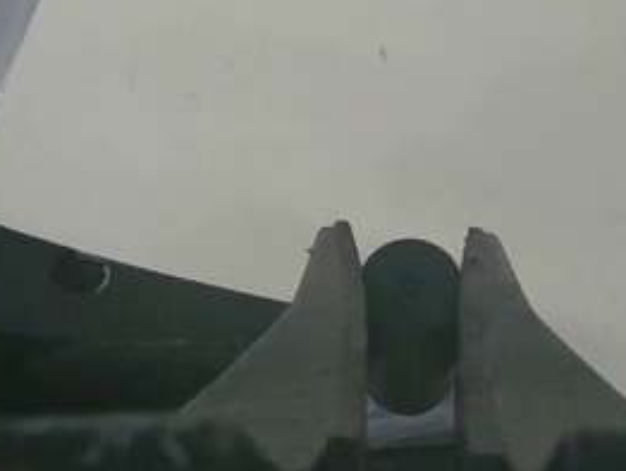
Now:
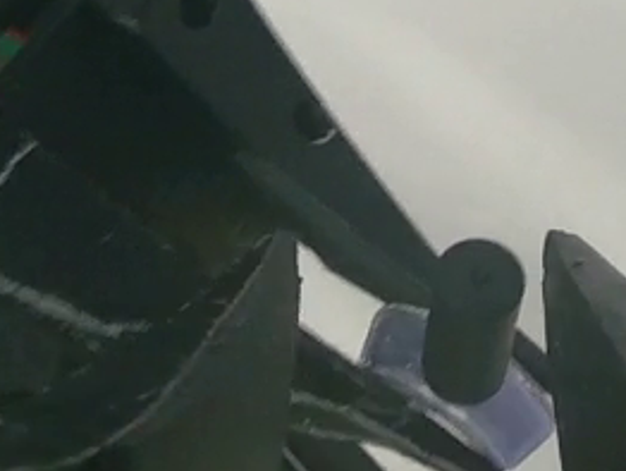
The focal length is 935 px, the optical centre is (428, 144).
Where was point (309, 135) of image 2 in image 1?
moved
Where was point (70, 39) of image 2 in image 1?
moved
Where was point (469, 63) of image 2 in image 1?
[342, 167]
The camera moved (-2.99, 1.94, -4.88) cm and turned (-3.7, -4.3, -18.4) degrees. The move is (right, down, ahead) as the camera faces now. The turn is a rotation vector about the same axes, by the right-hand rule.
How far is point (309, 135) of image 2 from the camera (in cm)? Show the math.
Same point in image 1: it moved, so can't triangulate
Estimated depth ≈ 18.1 cm
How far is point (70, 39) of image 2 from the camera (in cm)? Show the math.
Same point in image 1: it moved, so can't triangulate
Estimated depth ≈ 15.6 cm
